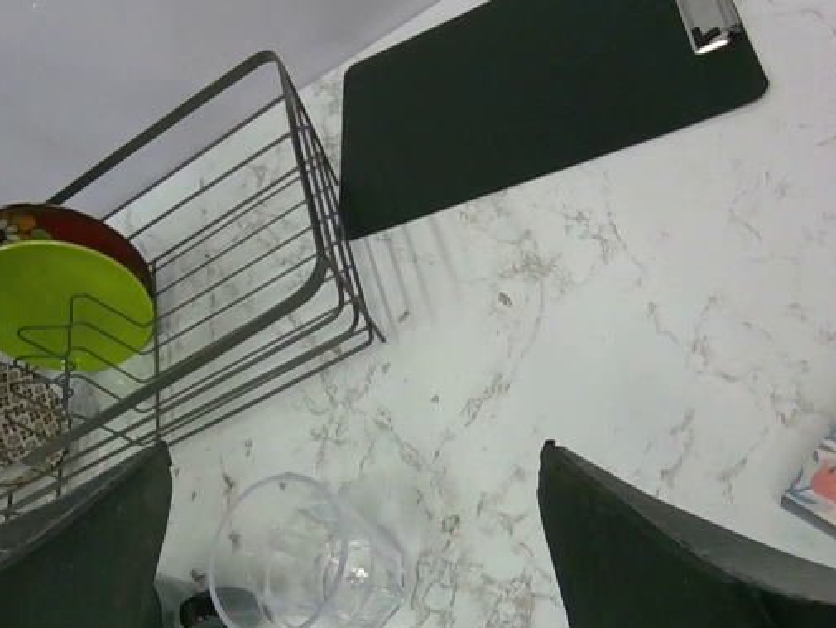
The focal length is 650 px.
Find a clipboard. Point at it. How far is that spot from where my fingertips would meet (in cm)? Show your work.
Where the fingertips would meet: pixel (352, 463), depth ≈ 14.9 cm
Clipboard: pixel (575, 68), depth ≈ 48.1 cm
Forward = object depth − fingertip depth = 48.1 − 14.9 = 33.2 cm
Right of the fingertips ≈ 16.2 cm
Down from the fingertips ≈ -24.8 cm
Total distance = √(forward² + right² + down²) = √(33.2² + 16.2² + (-24.8)²) = 44.5 cm
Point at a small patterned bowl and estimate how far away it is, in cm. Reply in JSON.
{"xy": [20, 413], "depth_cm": 56.0}
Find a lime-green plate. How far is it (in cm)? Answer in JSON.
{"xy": [53, 304], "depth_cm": 53.2}
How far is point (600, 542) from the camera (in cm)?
11.0
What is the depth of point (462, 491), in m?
0.386
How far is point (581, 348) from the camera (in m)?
0.386
